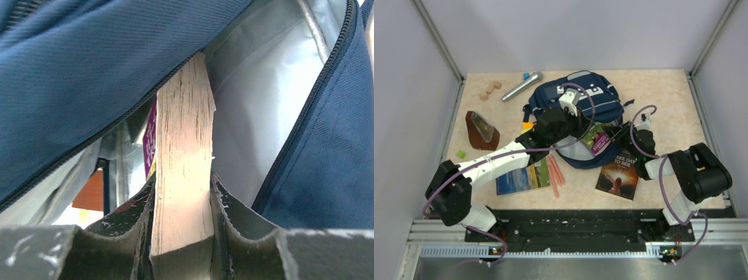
Tell me which of the spot at 195,106 and the spot at 106,61 sits nearer to the lens. The spot at 106,61
Along the viewing direction, how far away is the spot at 325,163, in cm? ~13.2 cm
Find out if the spot at 272,214 is farther than 6.4 cm from the camera
(Y/N) Y
is the spot at 102,116 closer than 5.3 cm to the camera
(Y/N) N
Find the depth of the spot at 9,171. Give it in cm. ~10.1 cm
Looking at this photo, what's the depth of the spot at 352,181, in cm? ~13.4 cm
